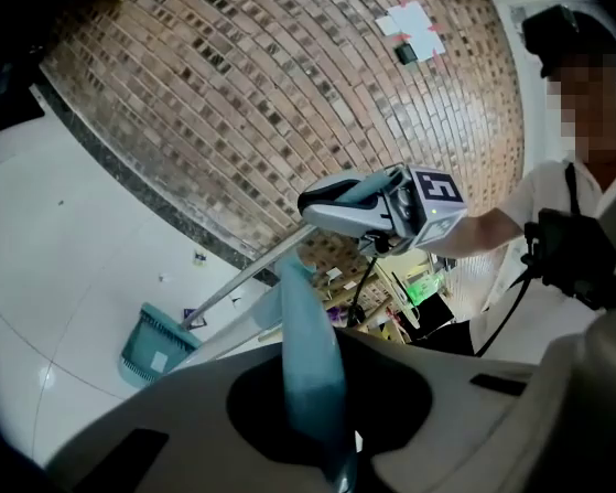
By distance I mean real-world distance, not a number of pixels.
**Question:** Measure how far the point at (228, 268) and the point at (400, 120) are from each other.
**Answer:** 1226 millimetres

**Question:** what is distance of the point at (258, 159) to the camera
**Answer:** 684 millimetres

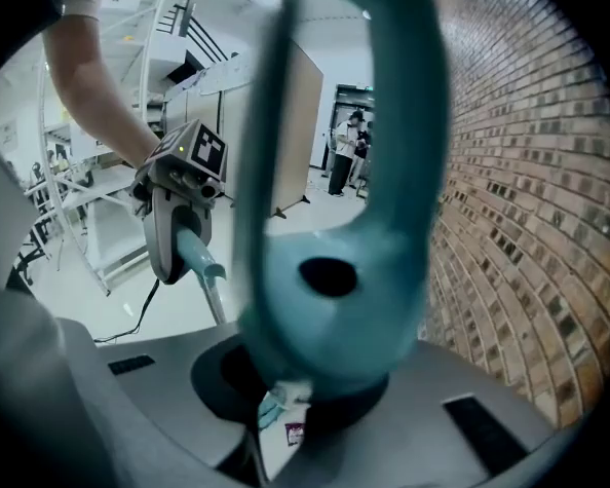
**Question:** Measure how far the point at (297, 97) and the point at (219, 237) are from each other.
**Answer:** 1574 millimetres

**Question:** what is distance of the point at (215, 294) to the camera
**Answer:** 143 millimetres

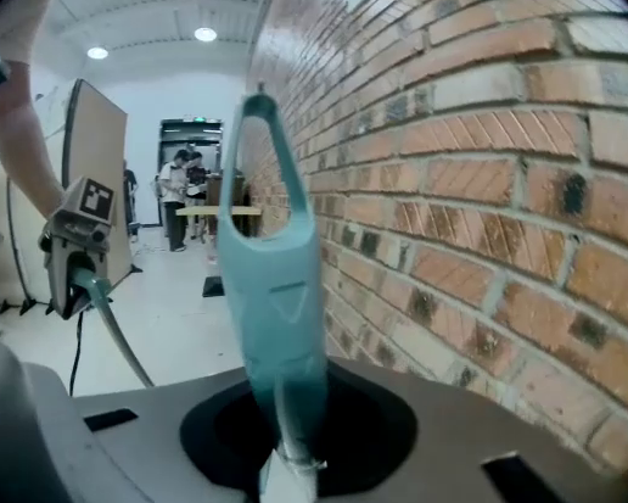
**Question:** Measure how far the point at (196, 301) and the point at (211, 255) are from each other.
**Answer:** 557 millimetres

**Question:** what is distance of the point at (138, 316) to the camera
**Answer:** 969 millimetres

